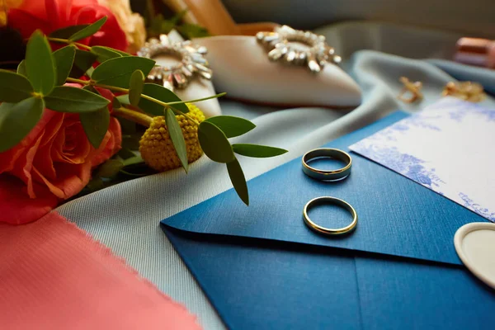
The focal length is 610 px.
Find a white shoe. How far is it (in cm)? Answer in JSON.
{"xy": [274, 77], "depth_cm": 34.3}
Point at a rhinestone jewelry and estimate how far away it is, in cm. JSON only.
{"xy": [295, 52], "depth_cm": 34.3}
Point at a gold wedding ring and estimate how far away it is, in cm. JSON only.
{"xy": [328, 229], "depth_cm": 24.3}
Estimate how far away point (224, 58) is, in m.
0.351
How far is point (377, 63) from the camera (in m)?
0.412
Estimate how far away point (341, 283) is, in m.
0.233
